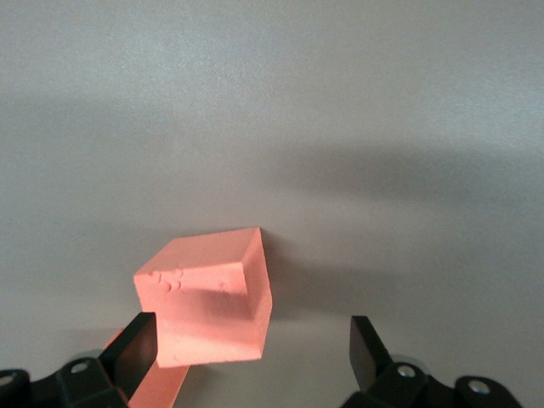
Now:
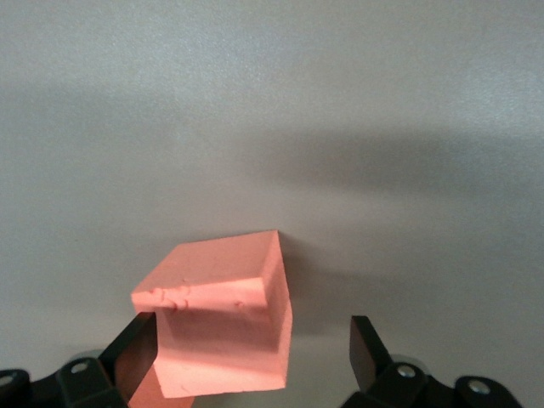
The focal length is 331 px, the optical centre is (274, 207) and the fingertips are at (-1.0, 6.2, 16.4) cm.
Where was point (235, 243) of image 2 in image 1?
[222, 237]
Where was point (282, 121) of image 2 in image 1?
[264, 134]
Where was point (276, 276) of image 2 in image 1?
[257, 264]
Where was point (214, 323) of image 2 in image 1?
[202, 300]
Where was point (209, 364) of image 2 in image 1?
[197, 336]
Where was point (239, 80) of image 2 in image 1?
[228, 99]
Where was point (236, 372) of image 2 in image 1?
[220, 344]
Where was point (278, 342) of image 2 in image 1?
[255, 317]
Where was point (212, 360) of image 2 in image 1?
[200, 334]
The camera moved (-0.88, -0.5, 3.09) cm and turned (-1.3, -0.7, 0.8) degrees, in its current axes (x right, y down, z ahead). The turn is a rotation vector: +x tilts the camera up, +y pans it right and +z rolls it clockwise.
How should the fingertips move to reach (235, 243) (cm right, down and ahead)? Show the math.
Same point in image 1: (222, 237)
Lens distortion: small
With the camera's turn undone = (222, 237) rotated by (1.3, 0.7, -0.8) degrees = (227, 230)
Disparity in y = 230 − 243 = -13 px
Pixels from centre = 230 − 207 = 23 px
Depth = (focal length × move down − pixels from centre × move ahead) ÷ disparity = (331 × (-0.5) − 23 × 3.09) ÷ (-13) = (-165.5 − 71.07) ÷ (-13) = -236.57 ÷ (-13) = 18.2 cm
Right of the camera = (x − centre x) × depth ÷ focal length = (235 − 274) × 18.2 ÷ 331 = -2.1 cm
Down from the camera = (y − centre y) × depth ÷ focal length = (243 − 207) × 18.2 ÷ 331 = 2.0 cm
Offset = (right, down, depth) − fingertips = (-2.1, 2.0, 18.2) − (-1.0, 6.2, 16.4) = (-1.1, -4.2, 1.8) cm
If I closed now, would that point be between the fingertips? no
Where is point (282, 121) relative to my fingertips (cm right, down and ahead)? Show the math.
Same point in image 1: (264, 134)
Lens distortion: small
With the camera's turn undone = (264, 134) rotated by (1.3, 0.7, -0.8) degrees = (267, 126)
Disparity in x = 267 − 282 = -15 px
Pixels from centre = 267 − 274 = -7 px
Depth = (focal length × move right − pixels from centre × move ahead) ÷ disparity = (331 × (-0.88) − (-7) × 3.09) ÷ (-15) = (-291.28 − (-21.63)) ÷ (-15) = -269.65 ÷ (-15) = 18.0 cm
Right of the camera = (x − centre x) × depth ÷ focal length = (282 − 274) × 18.0 ÷ 331 = 0.4 cm
Down from the camera = (y − centre y) × depth ÷ focal length = (121 − 207) × 18.0 ÷ 331 = -4.7 cm
Offset = (right, down, depth) − fingertips = (0.4, -4.7, 18.0) − (-1.0, 6.2, 16.4) = (1.4, -10.9, 1.6) cm
If I closed now, would that point be between the fingertips? no
